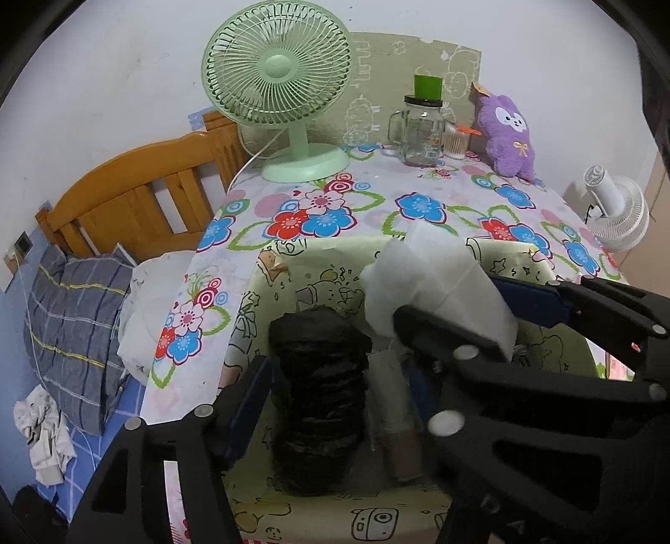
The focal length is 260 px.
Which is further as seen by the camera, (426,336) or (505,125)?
(505,125)

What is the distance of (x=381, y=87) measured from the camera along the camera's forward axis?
470mm

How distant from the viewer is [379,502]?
8.2cm

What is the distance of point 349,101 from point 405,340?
57.1 cm

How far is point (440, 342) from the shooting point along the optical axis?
3.22 inches

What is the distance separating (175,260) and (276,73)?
15.12 inches

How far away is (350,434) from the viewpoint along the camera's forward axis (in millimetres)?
120

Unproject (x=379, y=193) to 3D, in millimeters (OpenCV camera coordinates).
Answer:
(70, -126, 396)

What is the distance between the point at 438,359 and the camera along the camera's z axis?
7.1 cm

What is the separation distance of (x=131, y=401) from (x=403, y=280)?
72.6 centimetres

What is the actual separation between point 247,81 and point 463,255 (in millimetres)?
352

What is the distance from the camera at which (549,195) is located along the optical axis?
0.414 meters

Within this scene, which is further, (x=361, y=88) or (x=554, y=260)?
(x=361, y=88)

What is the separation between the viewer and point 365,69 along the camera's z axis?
0.440 m

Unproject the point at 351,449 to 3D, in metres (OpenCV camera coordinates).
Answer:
(0.008, 0.095, 0.117)

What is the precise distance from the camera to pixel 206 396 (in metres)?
0.188

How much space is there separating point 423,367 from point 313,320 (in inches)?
3.18

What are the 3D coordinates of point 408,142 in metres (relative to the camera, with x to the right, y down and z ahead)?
(0.139, -0.250, 0.439)

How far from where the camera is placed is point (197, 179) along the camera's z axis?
58.0 cm

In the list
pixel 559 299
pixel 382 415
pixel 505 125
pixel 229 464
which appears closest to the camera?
pixel 229 464

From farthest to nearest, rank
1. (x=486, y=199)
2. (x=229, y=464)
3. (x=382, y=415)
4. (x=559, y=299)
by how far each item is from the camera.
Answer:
(x=486, y=199)
(x=382, y=415)
(x=559, y=299)
(x=229, y=464)

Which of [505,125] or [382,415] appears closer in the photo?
[382,415]

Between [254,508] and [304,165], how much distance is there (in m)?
0.478
